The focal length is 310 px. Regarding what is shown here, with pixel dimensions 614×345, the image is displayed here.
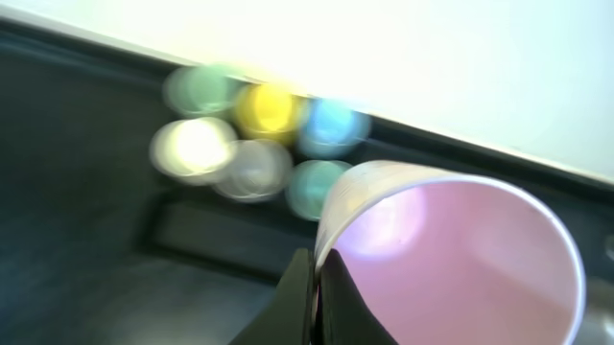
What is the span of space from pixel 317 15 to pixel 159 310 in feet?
1.355

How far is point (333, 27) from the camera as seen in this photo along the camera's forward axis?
37.5 cm

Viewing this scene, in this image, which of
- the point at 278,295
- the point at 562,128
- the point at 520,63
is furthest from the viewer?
the point at 562,128

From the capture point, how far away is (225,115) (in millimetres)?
405

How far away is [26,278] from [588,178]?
81.4 centimetres

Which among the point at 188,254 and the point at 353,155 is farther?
the point at 353,155

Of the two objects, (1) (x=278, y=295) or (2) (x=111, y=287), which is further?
(2) (x=111, y=287)

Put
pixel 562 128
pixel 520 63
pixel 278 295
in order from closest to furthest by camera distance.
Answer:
1. pixel 278 295
2. pixel 520 63
3. pixel 562 128

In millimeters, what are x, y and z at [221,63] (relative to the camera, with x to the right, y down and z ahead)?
(-108, -151, 426)

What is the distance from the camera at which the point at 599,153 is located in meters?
0.435

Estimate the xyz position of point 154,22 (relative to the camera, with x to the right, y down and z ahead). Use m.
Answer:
(-0.189, -0.196, 0.401)

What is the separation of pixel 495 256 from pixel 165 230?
39.9cm

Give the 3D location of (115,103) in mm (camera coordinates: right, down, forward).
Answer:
(-281, -107, 470)

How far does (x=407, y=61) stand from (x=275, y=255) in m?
0.308

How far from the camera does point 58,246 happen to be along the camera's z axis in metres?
0.398

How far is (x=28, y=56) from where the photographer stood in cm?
47.4

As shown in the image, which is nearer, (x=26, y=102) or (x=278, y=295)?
(x=278, y=295)

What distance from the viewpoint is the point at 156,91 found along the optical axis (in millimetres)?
485

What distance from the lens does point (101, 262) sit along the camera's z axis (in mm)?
399

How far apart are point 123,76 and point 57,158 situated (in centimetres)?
15.5

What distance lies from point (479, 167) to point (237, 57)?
1.348ft

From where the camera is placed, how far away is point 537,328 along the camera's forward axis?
4.22 inches

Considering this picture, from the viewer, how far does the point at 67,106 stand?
458 mm
